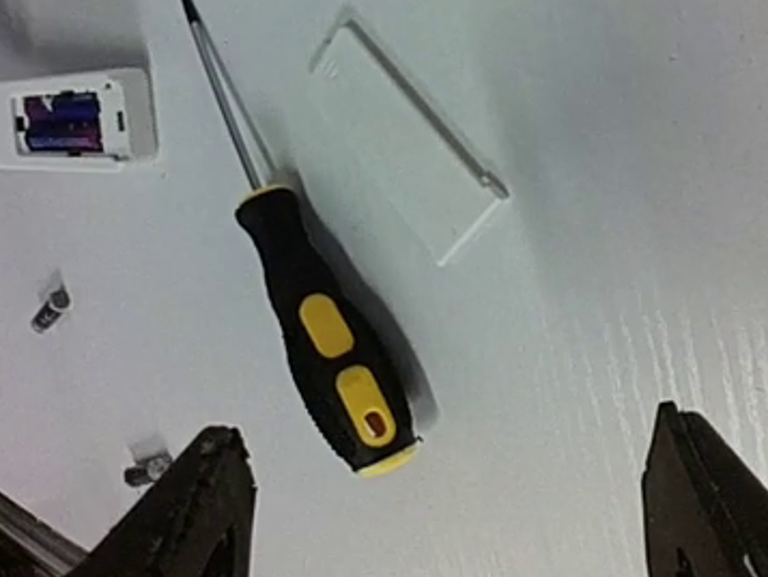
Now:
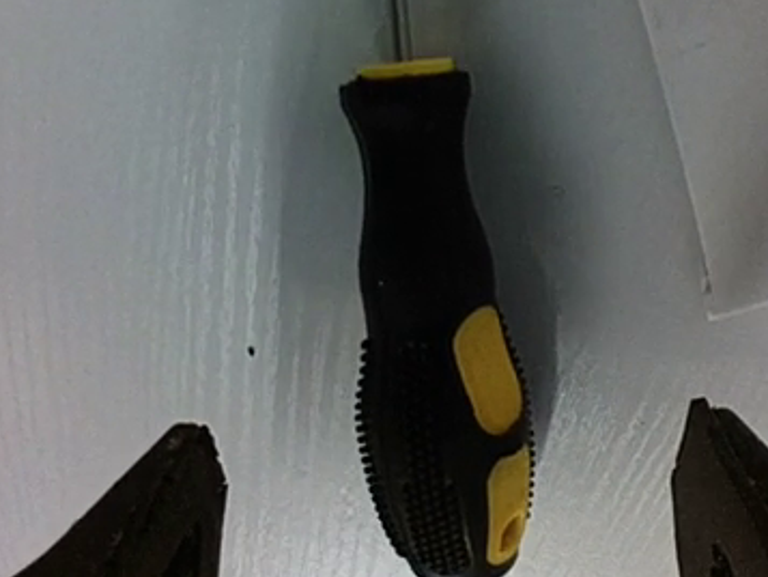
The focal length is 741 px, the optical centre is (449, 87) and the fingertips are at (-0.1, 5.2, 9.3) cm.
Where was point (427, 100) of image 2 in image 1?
[262, 206]
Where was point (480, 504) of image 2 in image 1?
[341, 406]
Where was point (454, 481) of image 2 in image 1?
[327, 397]
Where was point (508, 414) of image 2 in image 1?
[343, 346]
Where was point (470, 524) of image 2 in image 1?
[344, 422]
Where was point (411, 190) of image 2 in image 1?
[271, 250]
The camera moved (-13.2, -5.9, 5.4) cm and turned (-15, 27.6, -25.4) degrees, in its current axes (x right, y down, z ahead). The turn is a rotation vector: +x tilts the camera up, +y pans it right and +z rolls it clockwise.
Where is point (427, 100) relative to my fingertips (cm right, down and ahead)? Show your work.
Match in image 1: (262, 206)
Lens distortion: small
With the camera's turn undone = (262, 206) rotated by (15, -27.6, 25.4) degrees = (-204, -199)
Shift in x = -204 - 427 = -631 px
Pixels from centre = -204 - 449 = -653 px
Depth = (focal length * move right - pixels from centre * move ahead) / shift = (741 * (-13.2) - (-653) * 5.4) / (-631) = (-9781.2 - (-3526.2)) / (-631) = -6255 / (-631) = 9.9 cm
Right of the camera = (x - centre x) * depth / focal length = (427 - 449) * 9.9 / 741 = -0.3 cm
Down from the camera = (y - centre y) * depth / focal length = (100 - 87) * 9.9 / 741 = 0.2 cm
From the fingertips = (right, down, depth) - fingertips = (-0.3, 0.2, 9.9) - (-0.1, 5.2, 9.3) = (-0.2, -5.0, 0.6) cm
Between the fingers? no
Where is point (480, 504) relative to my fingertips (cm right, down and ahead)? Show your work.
Match in image 1: (341, 406)
Lens distortion: significant, but it mostly cancels in the depth
With the camera's turn undone = (341, 406) rotated by (15, -27.6, 25.4) degrees = (-170, 71)
Shift in x = -170 - 480 = -650 px
Pixels from centre = -170 - 449 = -619 px
Depth = (focal length * move right - pixels from centre * move ahead) / shift = (741 * (-13.2) - (-619) * 5.4) / (-650) = (-9781.2 - (-3342.6)) / (-650) = -6438.6 / (-650) = 9.9 cm
Right of the camera ≈ 0.5 cm
Down from the camera ≈ 6.3 cm
From the fingertips = (right, down, depth) - fingertips = (0.5, 6.3, 9.9) - (-0.1, 5.2, 9.3) = (0.6, 1.1, 0.6) cm
Between the fingers? maybe
